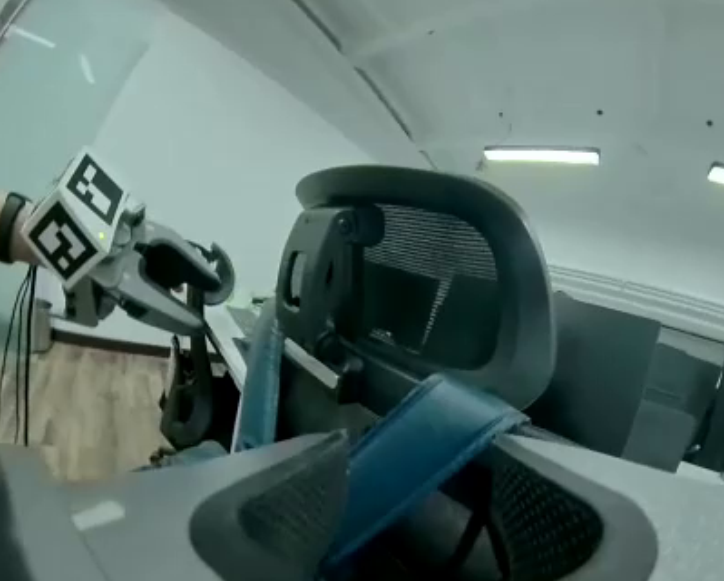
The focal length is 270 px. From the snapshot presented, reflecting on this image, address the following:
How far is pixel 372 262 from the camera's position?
0.243 metres

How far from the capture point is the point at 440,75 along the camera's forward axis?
7.585 feet

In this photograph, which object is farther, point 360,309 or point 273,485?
point 360,309

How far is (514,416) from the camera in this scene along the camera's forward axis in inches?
5.58

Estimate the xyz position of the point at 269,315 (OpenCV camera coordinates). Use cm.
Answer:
(-11.6, 3.0, 34.4)

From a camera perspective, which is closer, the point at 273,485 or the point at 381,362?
the point at 273,485

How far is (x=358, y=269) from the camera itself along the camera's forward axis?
241 mm

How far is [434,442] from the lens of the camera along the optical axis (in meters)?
0.153

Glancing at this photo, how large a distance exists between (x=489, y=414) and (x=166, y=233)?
0.363 meters

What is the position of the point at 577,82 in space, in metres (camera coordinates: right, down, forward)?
(1.707, -1.810, 1.545)

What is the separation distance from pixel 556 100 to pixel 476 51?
85.5cm

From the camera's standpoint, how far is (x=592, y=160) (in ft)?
5.586

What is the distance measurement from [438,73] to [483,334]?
10.271 ft

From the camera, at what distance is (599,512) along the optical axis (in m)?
0.037

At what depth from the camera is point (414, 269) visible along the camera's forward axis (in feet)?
0.720

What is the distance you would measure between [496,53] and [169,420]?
3187mm

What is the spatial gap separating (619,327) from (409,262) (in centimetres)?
52.5

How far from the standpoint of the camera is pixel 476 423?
14.4cm

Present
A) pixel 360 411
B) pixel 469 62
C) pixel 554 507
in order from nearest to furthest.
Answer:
1. pixel 554 507
2. pixel 360 411
3. pixel 469 62

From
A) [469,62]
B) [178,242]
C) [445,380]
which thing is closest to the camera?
[445,380]

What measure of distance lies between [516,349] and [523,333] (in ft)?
0.043

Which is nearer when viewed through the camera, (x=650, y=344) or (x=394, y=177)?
(x=394, y=177)

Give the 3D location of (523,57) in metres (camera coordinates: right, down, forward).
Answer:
(1.246, -2.006, 1.653)
